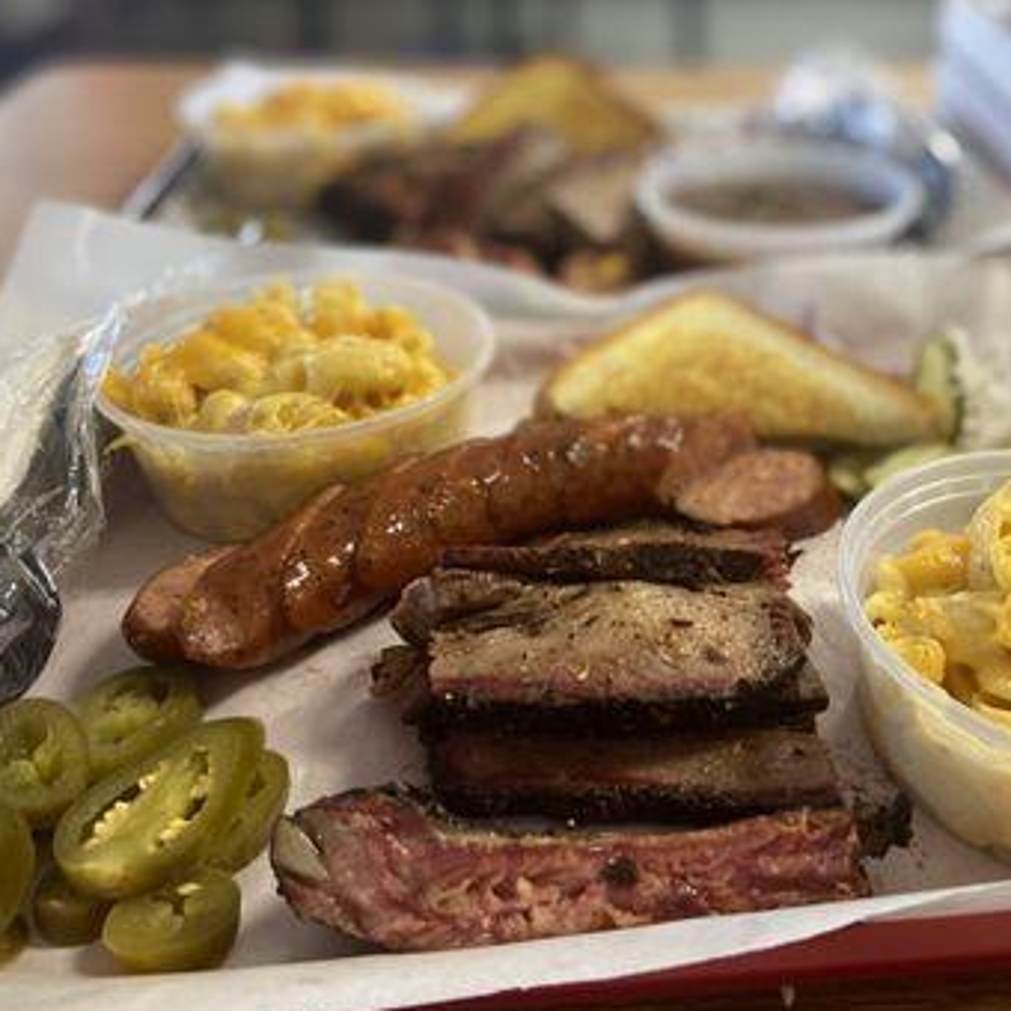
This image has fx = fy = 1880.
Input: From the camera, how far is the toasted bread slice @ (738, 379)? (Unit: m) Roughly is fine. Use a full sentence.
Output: The toasted bread slice @ (738, 379) lies at roughly 0.52m from the camera.
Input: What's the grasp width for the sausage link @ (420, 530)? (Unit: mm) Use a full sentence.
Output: The true width of the sausage link @ (420, 530) is 25mm.
